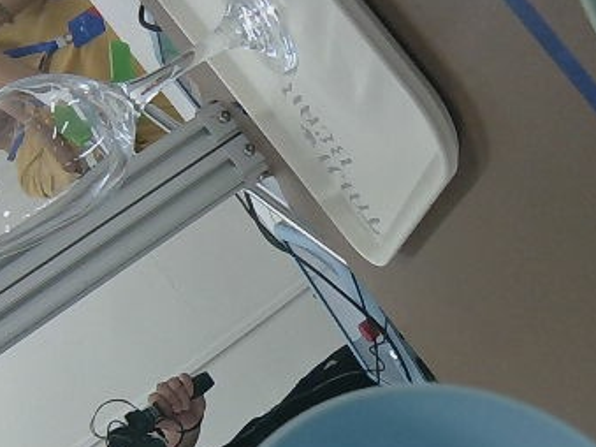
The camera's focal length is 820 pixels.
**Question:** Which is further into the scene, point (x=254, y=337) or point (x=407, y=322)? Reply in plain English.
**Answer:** Point (x=254, y=337), it's more distant.

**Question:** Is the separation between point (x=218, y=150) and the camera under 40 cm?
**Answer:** no

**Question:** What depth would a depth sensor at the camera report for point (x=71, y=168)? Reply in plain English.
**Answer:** Looks like 42.9 cm.

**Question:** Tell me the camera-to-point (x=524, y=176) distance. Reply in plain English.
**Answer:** Approximately 33.0 cm.

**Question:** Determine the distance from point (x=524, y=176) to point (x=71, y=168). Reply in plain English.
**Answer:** Close to 22.9 cm.

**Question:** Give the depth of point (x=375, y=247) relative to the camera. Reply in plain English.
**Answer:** It's about 52.9 cm away.

